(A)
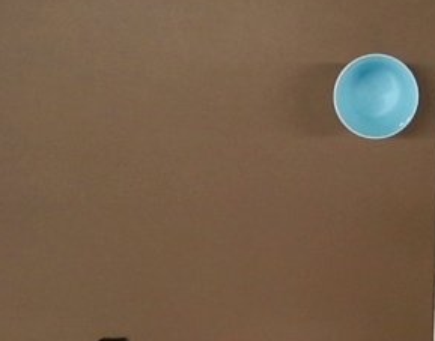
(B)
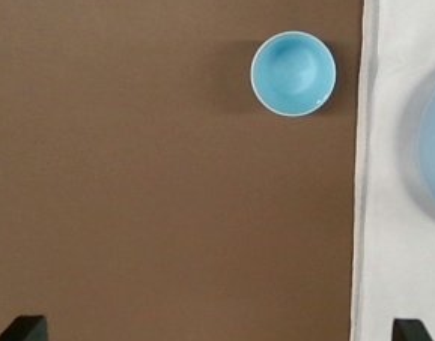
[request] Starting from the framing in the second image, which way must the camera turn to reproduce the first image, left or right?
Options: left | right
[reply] left
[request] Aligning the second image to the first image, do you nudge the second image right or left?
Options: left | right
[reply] right
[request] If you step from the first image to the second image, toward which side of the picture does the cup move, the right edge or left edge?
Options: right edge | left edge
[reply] left edge
